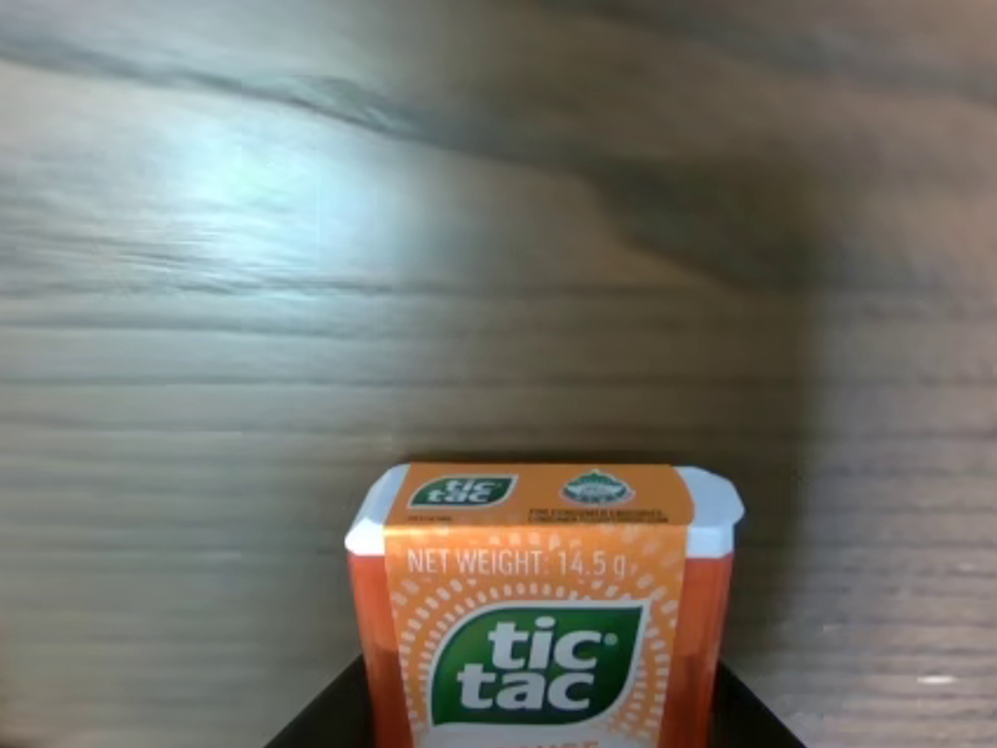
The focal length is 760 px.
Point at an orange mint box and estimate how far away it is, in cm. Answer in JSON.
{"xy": [538, 570], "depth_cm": 7.4}
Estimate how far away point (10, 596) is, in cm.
9.5
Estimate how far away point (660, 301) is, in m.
0.09
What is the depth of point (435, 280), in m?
0.09
